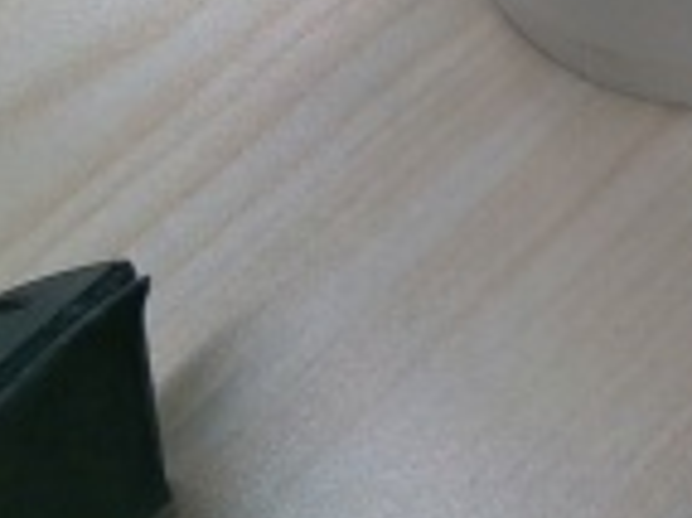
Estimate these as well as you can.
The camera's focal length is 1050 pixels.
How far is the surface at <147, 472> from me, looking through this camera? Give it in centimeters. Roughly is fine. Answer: Its depth is about 9 cm.
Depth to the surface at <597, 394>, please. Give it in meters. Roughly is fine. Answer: It's about 0.10 m away.
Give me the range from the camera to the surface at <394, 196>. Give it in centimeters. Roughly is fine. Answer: Roughly 12 cm from the viewpoint.
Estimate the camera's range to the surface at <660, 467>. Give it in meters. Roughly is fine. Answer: 0.10 m from the camera.
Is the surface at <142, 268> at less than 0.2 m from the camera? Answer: yep
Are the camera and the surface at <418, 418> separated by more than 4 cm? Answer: yep
